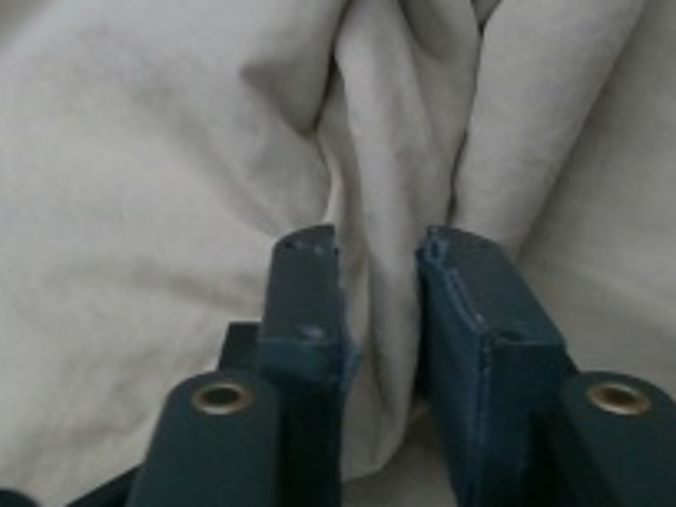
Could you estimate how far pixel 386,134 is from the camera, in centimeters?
10.7 centimeters.

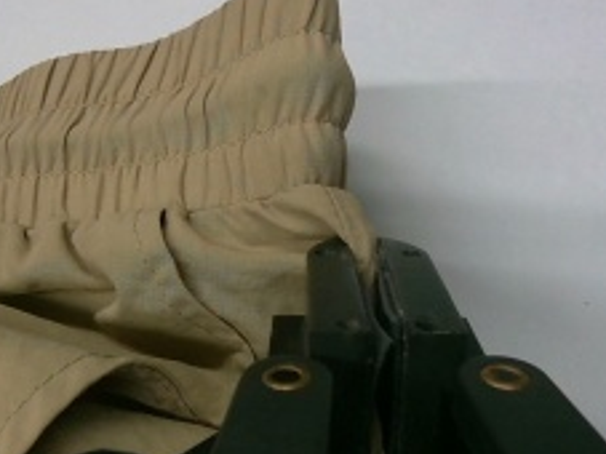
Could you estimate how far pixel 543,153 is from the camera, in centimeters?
15.4 centimeters.

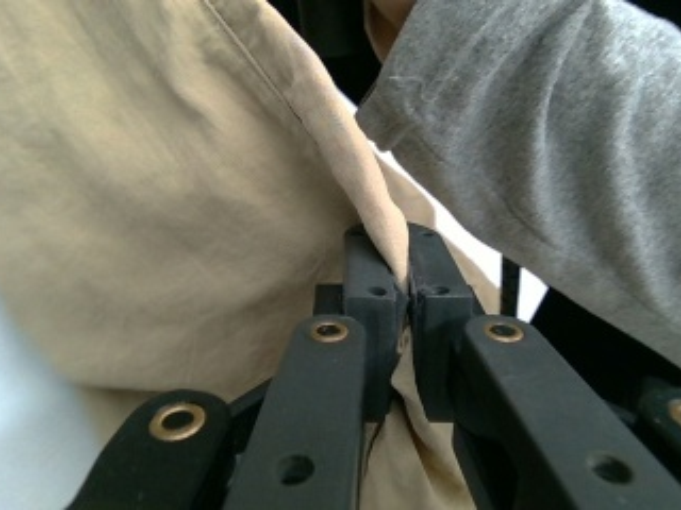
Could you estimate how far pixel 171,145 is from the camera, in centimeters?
15.2 centimeters.

